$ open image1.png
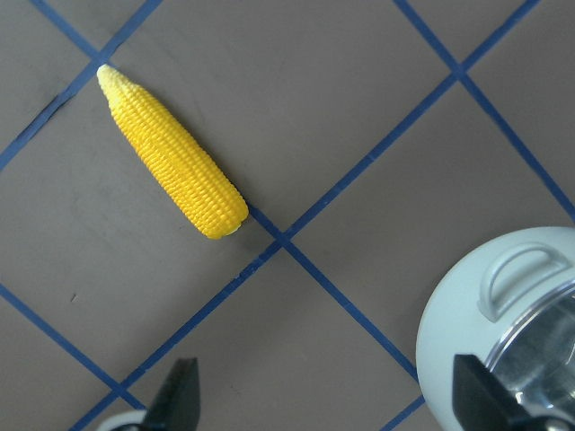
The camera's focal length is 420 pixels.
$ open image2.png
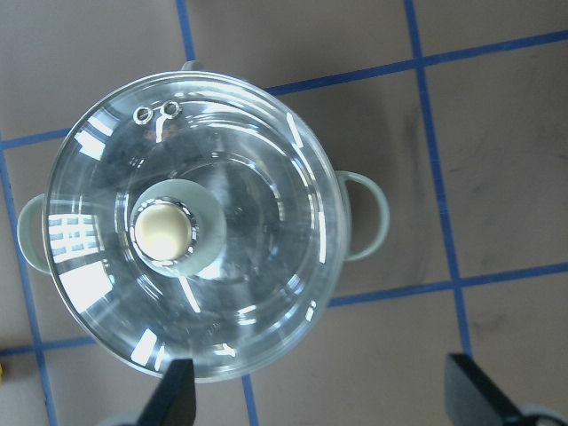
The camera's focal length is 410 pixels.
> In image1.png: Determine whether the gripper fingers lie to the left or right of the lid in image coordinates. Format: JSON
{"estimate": "left"}
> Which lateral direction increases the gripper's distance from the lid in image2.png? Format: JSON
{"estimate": "right"}
